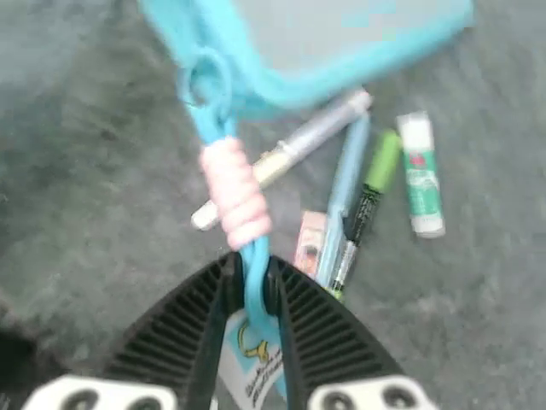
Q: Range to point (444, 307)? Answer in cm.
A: 28.7 cm
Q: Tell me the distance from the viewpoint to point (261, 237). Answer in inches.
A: 5.1 in
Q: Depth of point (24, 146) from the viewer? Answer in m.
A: 0.241 m
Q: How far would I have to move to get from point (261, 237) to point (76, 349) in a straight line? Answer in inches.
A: 8.0 in
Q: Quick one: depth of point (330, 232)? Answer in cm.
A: 26.3 cm
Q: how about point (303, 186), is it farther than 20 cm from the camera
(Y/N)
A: Y
